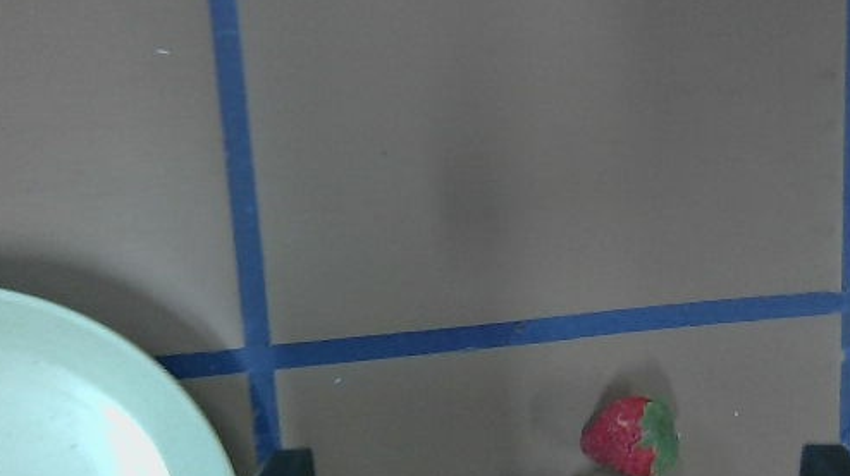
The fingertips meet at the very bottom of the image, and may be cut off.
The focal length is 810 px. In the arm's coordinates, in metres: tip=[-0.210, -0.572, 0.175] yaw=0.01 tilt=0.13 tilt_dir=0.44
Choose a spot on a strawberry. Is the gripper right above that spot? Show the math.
Strawberry: at (630, 437)
Going straight down, the gripper lands at: (488, 313)
Gap right in the image ≈ 0.051 m
Gap up in the image ≈ -0.044 m
Image right, in the arm's axes = (cos(yaw), sin(yaw)) = (cos(0.01), sin(0.01)) = (1.000, 0.010)
Image up, in the arm's axes = (-sin(yaw), cos(yaw)) = (-0.010, 1.000)
Move = gap right · image right + gap up · image up = 0.051 · (1.000, 0.010) + (-0.044) · (-0.010, 1.000) = (0.051, -0.043) m
Target = tip + move = (-0.210, -0.572) + (0.051, -0.043) = (-0.159, -0.615) m
Distance to move = √(0.051² + (-0.043)²) = 0.067 m
Lined up (within 0.02 m)? 0.067 ≥ 0.02, so no
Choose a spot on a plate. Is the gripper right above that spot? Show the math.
Plate: at (80, 466)
Going straight down, the gripper lands at: (488, 313)
Gap right in the image ≈ -0.154 m
Gap up in the image ≈ -0.050 m
Image right, in the arm's axes = (cos(yaw), sin(yaw)) = (cos(0.01), sin(0.01)) = (1.000, 0.010)
Image up, in the arm's axes = (-sin(yaw), cos(yaw)) = (-0.010, 1.000)
Move = gap right · image right + gap up · image up = -0.154 · (1.000, 0.010) + (-0.050) · (-0.010, 1.000) = (-0.153, -0.052) m
Target = tip + move = (-0.210, -0.572) + (-0.153, -0.052) = (-0.363, -0.624) m
Distance to move = √((-0.153)² + (-0.052)²) = 0.162 m
Lined up (within 0.02 m)? 0.162 ≥ 0.02, so no
